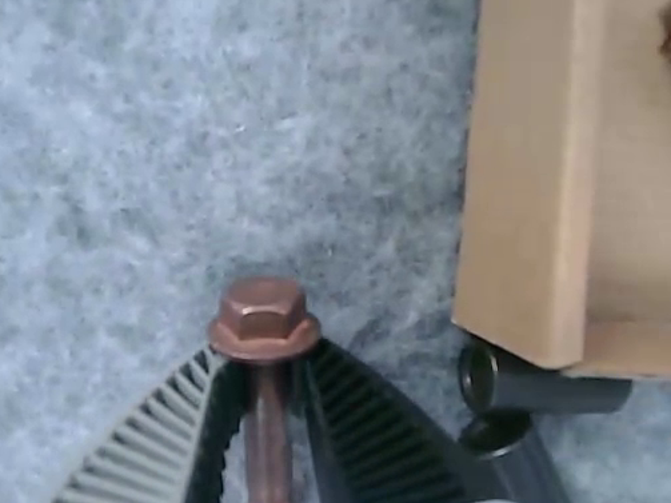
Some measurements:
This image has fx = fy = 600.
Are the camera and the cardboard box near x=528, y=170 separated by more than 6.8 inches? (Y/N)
N
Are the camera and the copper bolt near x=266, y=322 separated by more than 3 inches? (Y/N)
Y
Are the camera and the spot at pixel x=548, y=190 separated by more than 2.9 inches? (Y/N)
Y
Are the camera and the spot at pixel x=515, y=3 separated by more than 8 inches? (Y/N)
N
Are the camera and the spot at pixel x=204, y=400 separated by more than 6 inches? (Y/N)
N
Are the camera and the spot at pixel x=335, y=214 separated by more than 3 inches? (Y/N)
Y
